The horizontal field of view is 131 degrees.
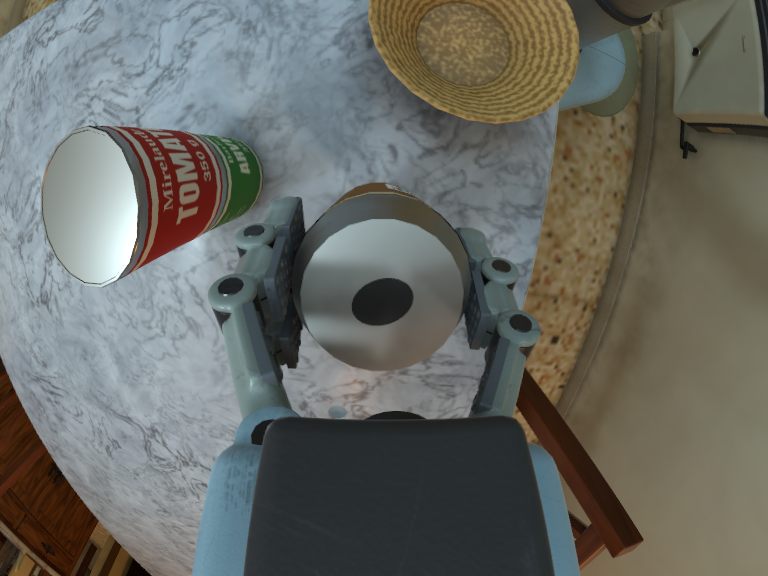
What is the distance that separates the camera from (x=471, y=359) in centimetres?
34.0

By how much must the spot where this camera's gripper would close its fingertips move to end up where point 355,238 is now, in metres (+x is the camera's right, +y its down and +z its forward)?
(-0.007, 0.002, -0.045)

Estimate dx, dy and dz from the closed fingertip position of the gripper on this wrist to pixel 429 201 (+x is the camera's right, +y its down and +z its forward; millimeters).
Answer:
(41, -58, 135)

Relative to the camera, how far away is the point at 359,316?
0.11 meters

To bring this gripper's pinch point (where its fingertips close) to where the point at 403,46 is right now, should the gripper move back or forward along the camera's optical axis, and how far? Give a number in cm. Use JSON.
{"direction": "forward", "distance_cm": 6.1}

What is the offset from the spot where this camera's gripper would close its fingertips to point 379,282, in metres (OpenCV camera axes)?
(0.000, 0.015, -0.040)

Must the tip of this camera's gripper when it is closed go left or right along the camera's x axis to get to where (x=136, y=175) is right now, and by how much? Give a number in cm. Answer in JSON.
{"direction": "left", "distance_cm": 9.5}

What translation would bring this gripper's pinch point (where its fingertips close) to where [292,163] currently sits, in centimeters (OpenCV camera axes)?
(-7.6, -8.9, 12.0)

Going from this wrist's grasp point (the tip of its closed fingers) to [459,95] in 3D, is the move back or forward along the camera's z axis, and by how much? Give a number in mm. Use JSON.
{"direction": "forward", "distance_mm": 75}

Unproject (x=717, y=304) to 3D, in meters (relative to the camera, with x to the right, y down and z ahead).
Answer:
(0.917, 0.045, 0.595)

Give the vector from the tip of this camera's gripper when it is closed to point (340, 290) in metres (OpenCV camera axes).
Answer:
(-0.012, 0.018, -0.039)

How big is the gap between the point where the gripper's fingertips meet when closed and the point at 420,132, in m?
0.16

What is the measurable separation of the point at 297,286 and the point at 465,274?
2.23 inches

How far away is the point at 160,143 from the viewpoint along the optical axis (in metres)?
0.12

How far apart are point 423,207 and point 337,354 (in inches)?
2.29

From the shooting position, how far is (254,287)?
0.09 meters

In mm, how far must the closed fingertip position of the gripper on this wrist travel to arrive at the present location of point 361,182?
148

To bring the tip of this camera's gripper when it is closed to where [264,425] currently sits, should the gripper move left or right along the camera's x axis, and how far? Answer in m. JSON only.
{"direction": "left", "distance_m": 0.021}

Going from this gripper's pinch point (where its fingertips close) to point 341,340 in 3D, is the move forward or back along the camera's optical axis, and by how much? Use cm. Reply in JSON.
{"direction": "back", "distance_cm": 3.2}

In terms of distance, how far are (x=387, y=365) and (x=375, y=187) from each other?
0.255 ft
